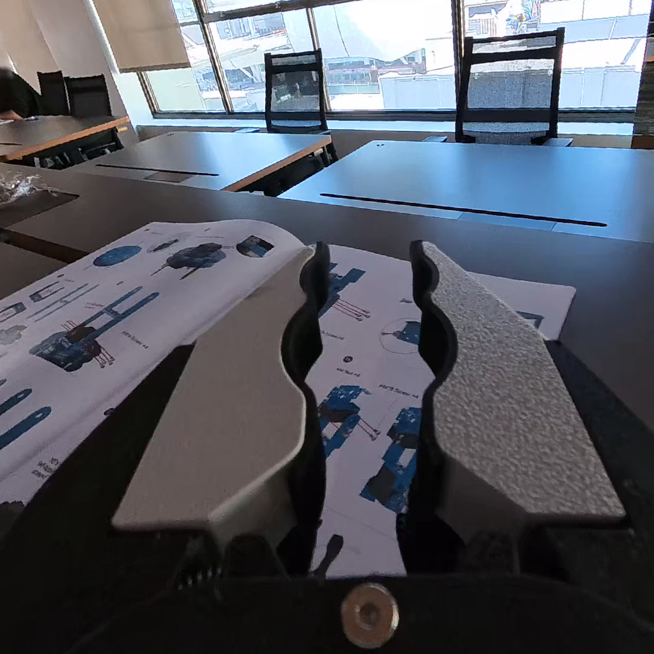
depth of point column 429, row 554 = 17 centimetres.
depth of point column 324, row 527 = 19 centimetres.
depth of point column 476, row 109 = 203 centimetres.
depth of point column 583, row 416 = 8 centimetres.
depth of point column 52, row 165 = 291 centimetres.
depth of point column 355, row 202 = 150 centimetres.
